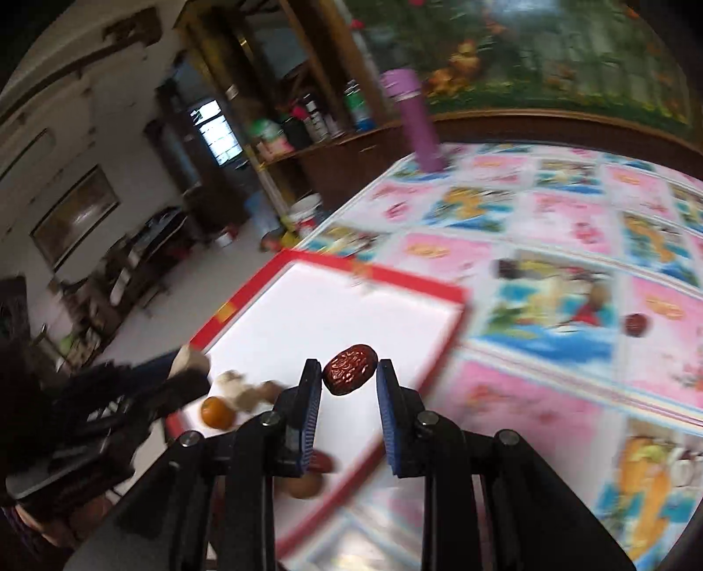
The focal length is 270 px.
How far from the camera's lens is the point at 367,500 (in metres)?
0.142

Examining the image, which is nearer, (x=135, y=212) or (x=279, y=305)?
(x=279, y=305)

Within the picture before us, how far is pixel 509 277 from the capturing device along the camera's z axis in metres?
0.229

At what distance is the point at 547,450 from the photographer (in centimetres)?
11.8

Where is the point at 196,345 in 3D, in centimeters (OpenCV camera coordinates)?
(-19.5, 6.2, 30.4)

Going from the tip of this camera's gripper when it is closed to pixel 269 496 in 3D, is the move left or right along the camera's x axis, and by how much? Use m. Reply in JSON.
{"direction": "left", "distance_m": 0.021}

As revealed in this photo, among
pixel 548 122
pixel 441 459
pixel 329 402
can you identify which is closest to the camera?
pixel 441 459

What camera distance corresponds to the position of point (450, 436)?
0.225 ft

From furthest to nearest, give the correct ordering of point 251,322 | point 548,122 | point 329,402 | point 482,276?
point 548,122, point 251,322, point 482,276, point 329,402

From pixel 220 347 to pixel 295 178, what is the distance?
2046 millimetres

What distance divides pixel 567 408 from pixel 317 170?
1.746 metres

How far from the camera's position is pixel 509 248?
258 mm

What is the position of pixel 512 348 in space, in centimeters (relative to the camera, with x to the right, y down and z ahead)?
(12.9, 4.1, 18.3)

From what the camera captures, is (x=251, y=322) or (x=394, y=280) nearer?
(x=394, y=280)

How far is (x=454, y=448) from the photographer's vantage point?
0.064m

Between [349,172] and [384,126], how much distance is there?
0.348m

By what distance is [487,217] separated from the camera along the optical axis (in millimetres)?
312

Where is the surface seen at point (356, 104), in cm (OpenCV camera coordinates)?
(4.2, -104.7, 120.2)

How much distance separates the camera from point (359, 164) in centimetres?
141.5

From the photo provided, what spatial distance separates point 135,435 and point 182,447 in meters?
0.046

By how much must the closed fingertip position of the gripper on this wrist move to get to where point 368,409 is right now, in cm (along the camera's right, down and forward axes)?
(1.4, 4.9, 6.4)

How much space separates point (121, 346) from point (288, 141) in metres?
3.077

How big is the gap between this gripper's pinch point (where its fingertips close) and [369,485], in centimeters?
9.4

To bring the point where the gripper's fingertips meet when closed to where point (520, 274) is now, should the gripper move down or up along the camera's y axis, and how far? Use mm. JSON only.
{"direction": "up", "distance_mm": 59}

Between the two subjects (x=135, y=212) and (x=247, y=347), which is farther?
(x=135, y=212)

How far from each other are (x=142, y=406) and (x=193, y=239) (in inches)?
168.33

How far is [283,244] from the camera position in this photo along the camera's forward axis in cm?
223.9
